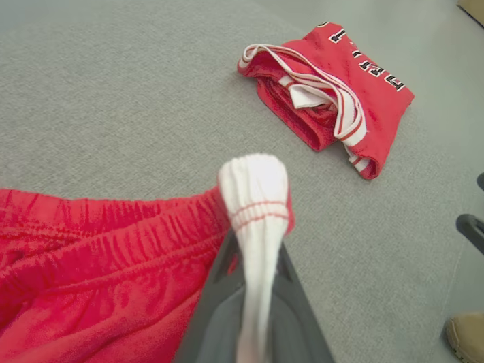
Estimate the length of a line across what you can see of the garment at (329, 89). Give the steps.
Real span ≈ 15.1 cm
Opposite edges: (281, 45), (390, 146)
Span in pixels = √((390 - 281)² + (146 - 45)²) = 149 px
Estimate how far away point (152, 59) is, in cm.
32.4
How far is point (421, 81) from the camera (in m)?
1.289
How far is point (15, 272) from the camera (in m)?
0.177
